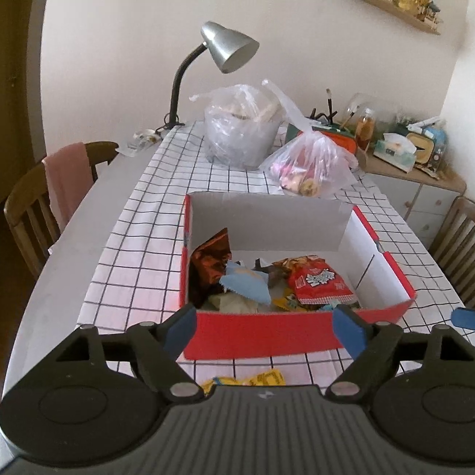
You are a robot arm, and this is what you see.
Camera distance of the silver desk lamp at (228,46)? 57.9cm
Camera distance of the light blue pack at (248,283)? 30.0cm
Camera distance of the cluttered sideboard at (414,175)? 94.4cm
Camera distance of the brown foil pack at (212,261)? 34.6cm
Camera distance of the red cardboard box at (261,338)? 27.5cm
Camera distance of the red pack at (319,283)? 37.2cm
